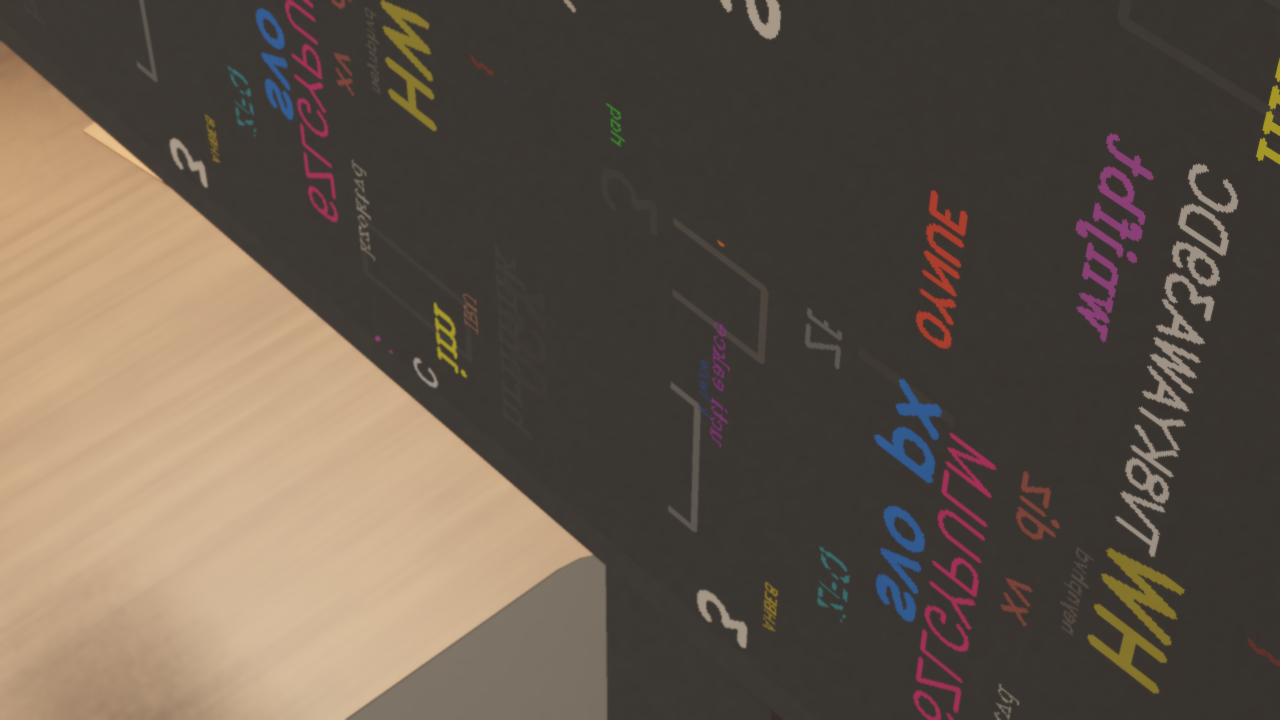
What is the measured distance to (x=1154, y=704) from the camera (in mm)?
441

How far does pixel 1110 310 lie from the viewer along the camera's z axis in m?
0.395

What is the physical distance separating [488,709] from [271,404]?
0.144 meters

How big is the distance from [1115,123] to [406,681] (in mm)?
402

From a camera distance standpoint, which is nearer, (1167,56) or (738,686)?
(1167,56)

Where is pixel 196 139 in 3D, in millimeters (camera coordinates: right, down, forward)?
(-108, -54, 632)

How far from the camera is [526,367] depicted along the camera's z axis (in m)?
0.558

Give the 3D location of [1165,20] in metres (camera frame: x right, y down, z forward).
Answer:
(0.072, -0.046, 0.354)

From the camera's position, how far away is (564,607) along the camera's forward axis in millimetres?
748

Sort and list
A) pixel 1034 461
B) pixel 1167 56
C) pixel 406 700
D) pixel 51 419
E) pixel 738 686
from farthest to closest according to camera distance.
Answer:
1. pixel 51 419
2. pixel 406 700
3. pixel 738 686
4. pixel 1034 461
5. pixel 1167 56

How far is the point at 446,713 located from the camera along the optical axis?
0.723 m

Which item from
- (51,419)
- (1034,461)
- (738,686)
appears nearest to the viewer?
(1034,461)

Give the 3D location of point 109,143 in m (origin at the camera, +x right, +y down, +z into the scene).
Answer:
(-0.183, -0.075, 0.896)

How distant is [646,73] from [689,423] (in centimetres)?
8.4

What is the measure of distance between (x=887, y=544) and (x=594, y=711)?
0.845 ft

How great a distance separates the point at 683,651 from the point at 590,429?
0.234 feet

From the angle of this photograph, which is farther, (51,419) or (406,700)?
(51,419)

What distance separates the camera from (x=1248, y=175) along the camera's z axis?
1.171ft

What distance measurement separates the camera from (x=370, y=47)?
0.537 m

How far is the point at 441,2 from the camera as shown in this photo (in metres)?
0.505

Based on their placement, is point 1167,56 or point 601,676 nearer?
point 1167,56

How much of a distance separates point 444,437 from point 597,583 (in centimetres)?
8.2

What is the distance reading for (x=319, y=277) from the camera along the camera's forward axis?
618 mm
